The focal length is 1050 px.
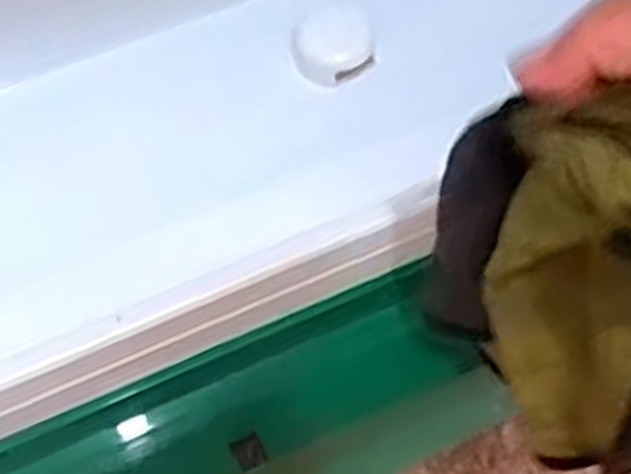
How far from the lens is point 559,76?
1.073ft

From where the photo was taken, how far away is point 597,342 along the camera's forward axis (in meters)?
0.433

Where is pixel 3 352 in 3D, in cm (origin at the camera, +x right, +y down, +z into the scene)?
(-16.3, 6.1, 54.8)

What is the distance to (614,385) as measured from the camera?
1.450 ft

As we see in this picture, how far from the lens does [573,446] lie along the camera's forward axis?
484 mm

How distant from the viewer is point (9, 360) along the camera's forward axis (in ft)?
1.807

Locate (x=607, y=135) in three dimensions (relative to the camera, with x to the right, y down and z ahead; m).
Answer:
(0.096, -0.032, 0.349)

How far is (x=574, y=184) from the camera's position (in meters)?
0.360

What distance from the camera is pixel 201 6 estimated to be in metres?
0.556

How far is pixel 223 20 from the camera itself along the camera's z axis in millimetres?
564

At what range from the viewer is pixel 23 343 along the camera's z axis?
1.805 ft
